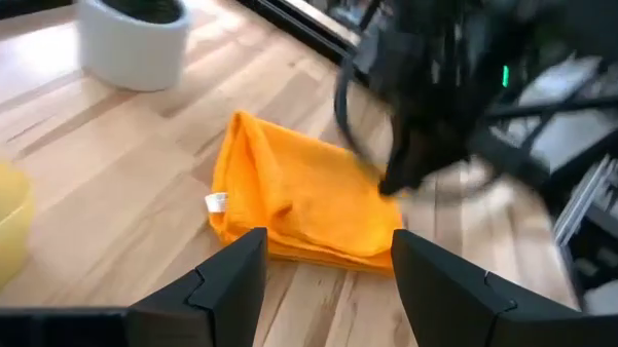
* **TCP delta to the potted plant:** 163 mm left / 87 mm up / 223 mm forward
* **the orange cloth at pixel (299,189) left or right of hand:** Left
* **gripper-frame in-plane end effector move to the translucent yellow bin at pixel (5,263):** 182 mm left / 50 mm down
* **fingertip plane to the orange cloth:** 216 mm
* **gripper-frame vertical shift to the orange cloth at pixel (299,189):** 60 mm down
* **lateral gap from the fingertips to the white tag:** 89 mm left
